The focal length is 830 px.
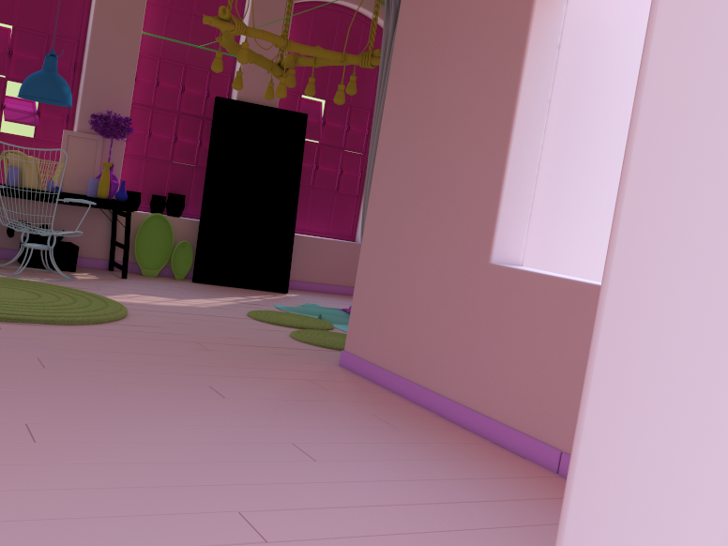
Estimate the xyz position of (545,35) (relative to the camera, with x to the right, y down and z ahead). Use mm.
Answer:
(1009, -1322, 4611)

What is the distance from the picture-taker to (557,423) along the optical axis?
160 inches

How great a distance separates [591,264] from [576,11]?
1503 mm

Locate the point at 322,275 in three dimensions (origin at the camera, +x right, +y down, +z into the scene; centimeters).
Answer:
(-54, 3, 1084)

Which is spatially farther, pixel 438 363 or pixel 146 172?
pixel 146 172

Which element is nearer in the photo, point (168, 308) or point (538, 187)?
point (538, 187)

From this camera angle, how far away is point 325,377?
5.39m

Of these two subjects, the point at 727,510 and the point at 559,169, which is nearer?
the point at 727,510

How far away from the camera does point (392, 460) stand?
3799 millimetres

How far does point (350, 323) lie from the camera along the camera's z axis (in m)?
5.86

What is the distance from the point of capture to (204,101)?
9.94 meters

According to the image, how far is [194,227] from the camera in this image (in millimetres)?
9883

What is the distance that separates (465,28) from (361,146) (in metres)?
6.09

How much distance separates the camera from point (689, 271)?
0.90 meters

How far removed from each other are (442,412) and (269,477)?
1.76 m

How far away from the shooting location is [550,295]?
420cm

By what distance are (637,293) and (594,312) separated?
3.09m

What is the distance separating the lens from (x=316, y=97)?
1067 centimetres

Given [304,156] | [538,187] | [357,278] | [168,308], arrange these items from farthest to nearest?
[304,156]
[168,308]
[357,278]
[538,187]

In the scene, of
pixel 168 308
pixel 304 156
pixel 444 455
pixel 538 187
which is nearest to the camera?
pixel 444 455

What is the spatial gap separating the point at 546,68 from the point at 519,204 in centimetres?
77

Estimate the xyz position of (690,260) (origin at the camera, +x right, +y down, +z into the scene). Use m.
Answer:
(0.35, -0.01, 0.90)

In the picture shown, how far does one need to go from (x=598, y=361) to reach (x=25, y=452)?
8.74 ft
